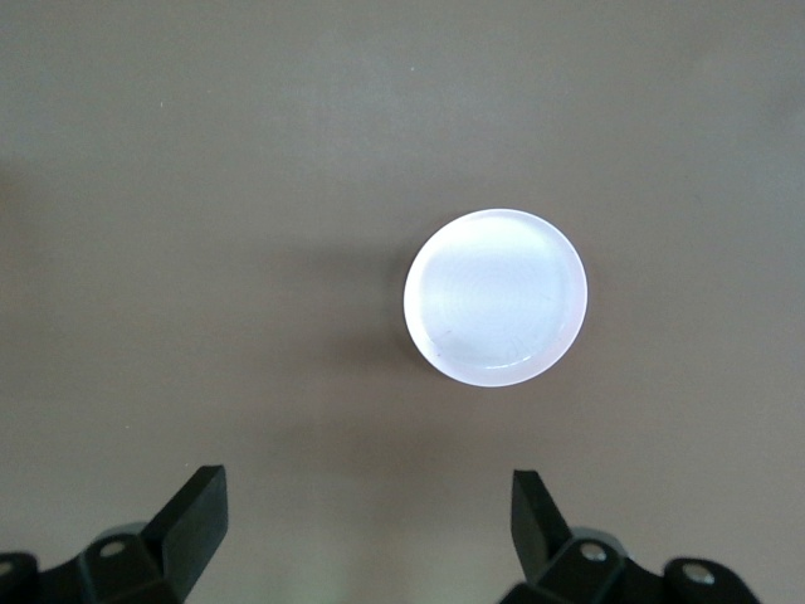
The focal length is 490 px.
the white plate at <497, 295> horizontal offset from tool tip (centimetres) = right 11.0
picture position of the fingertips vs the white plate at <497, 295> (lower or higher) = lower
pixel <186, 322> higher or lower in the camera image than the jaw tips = higher
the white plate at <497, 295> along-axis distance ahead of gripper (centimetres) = 34.8
